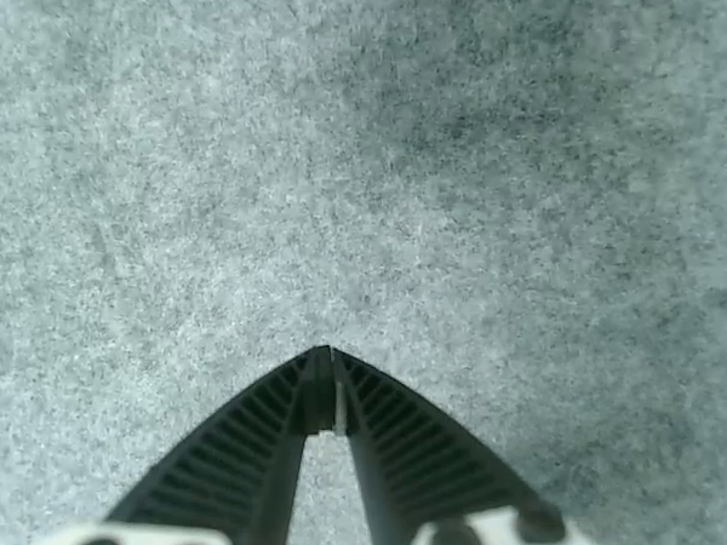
Between the spot at [95, 508] and the spot at [428, 260], the one that lies farther from the camera is the spot at [95, 508].
The depth at the spot at [697, 260] is 19 cm.
The spot at [428, 260] and the spot at [519, 90] sit about 6 cm from each other.
The straight-line distance between the spot at [560, 234] and the spot at [239, 268] is 12 cm.
The camera is separated from the spot at [239, 268] by 20 cm.
In the real scene, the spot at [268, 366] and the spot at [697, 260] are separated by 16 cm, point to point.
